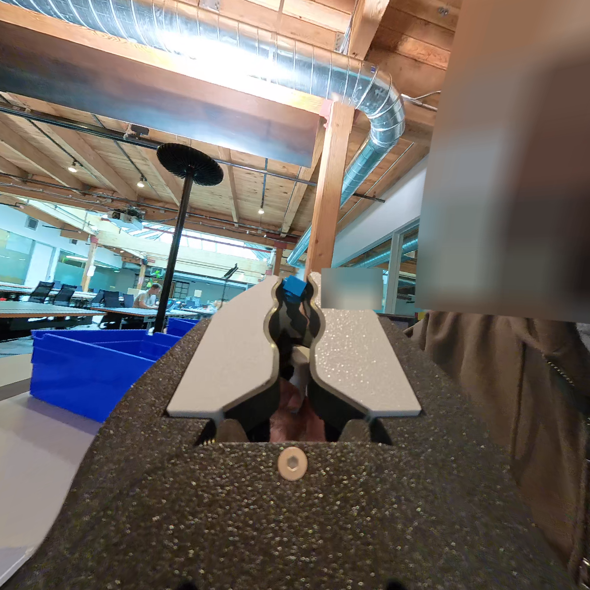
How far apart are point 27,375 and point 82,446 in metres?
0.318

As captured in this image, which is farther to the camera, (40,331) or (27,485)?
(40,331)

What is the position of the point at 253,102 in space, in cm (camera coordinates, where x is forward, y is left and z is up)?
(216.9, 36.0, 168.4)

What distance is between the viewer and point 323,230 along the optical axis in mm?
1962

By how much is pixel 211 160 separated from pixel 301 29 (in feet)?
5.124

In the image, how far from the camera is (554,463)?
0.695 ft

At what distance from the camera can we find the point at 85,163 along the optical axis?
4.406 m

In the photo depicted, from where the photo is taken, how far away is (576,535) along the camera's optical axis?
0.184m

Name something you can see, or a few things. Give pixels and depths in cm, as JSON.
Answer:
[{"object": "grey table", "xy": [38, 453], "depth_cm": 26.6}, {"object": "blue plastic bin", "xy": [92, 367], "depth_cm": 35.0}]

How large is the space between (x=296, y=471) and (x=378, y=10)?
250.6 centimetres

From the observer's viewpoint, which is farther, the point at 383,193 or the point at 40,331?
the point at 383,193

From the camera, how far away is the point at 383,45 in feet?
6.893

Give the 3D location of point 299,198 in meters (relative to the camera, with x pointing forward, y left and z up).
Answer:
(4.461, -0.080, 1.736)

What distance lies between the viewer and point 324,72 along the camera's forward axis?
1.643 metres

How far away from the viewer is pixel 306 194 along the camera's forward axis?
15.880 feet

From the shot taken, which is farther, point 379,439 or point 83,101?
point 83,101

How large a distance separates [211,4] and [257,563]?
299.2cm

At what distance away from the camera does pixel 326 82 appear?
66.13 inches
